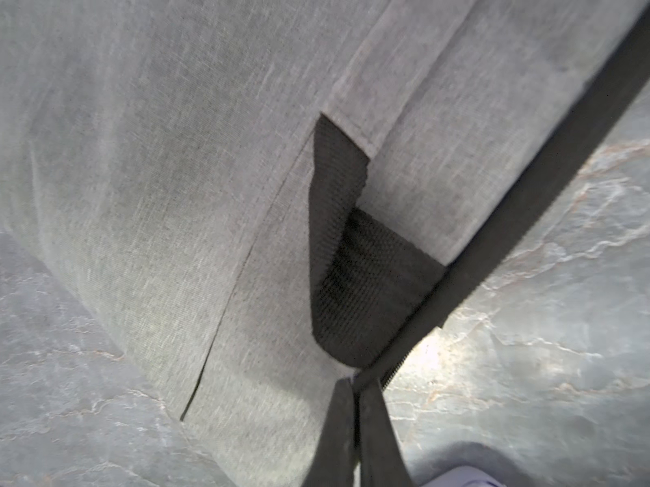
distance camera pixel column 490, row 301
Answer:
5.5 inches
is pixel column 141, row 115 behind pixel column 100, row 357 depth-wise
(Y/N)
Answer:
N
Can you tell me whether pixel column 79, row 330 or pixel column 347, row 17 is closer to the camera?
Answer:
pixel column 347, row 17
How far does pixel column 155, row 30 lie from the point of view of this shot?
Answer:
4.8 inches
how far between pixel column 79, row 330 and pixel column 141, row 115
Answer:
7.2 inches
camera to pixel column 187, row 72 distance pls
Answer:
4.7 inches
